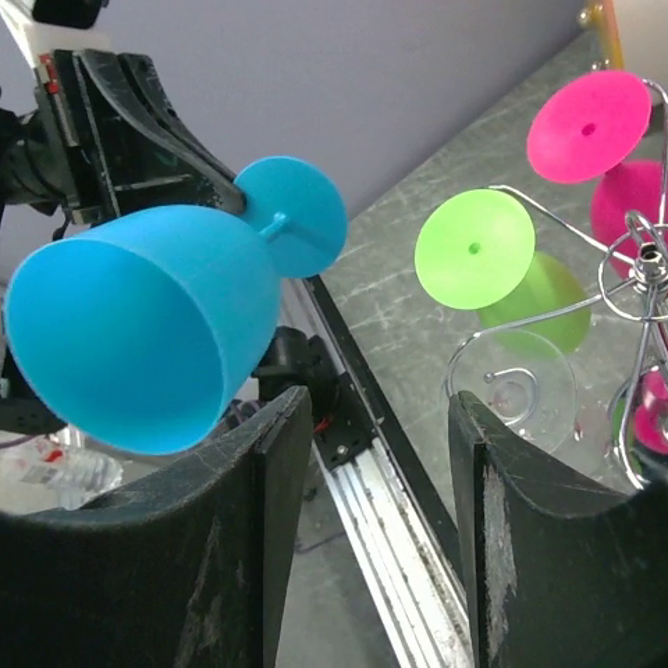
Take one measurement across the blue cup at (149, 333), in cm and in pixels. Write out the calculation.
True size ≈ 9.6 cm
Opposite edges: (26, 379), (278, 287)
Apparent size = √((278 - 26)² + (379 - 287)²) = 268 px
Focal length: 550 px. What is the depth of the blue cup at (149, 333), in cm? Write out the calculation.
Depth = focal length × true size / apparent size = 550 × 9.6 / 268 = 19.7 cm
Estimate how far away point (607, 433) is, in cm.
56.6
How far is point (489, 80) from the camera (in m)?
0.850
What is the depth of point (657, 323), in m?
0.285
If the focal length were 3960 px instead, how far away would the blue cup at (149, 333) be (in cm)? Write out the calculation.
Depth = focal length × true size / apparent size = 3960 × 9.6 / 268 = 141.9 cm
